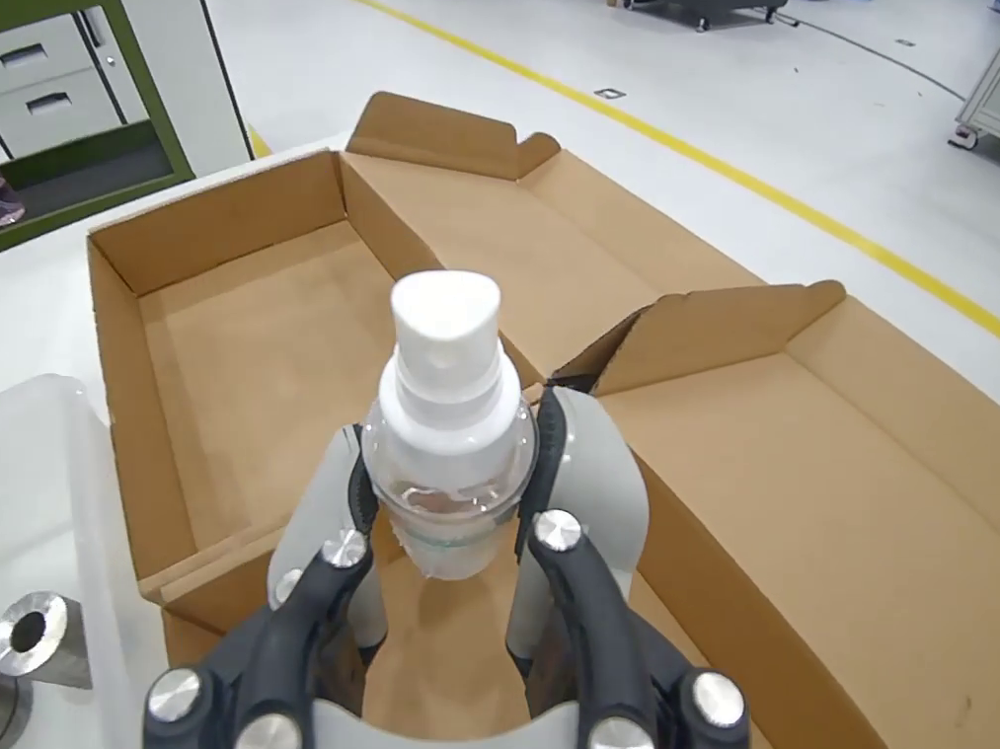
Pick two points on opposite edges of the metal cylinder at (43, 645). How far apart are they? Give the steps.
True span ≈ 4.0 cm
Opposite edges: (38, 681), (52, 592)
Span in the image = sqrt((52 - 38)^2 + (681 - 592)^2) = 90 px
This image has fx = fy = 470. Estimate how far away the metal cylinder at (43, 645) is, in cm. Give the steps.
Depth = focal length * true span / span in the image = 470 * 4.0 / 90 = 20.9 cm
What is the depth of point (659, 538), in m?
0.23
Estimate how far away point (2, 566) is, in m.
0.28
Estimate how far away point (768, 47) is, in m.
2.57
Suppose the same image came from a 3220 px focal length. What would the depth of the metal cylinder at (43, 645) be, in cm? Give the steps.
Depth = focal length * true span / span in the image = 3220 * 4.0 / 90 = 143.1 cm
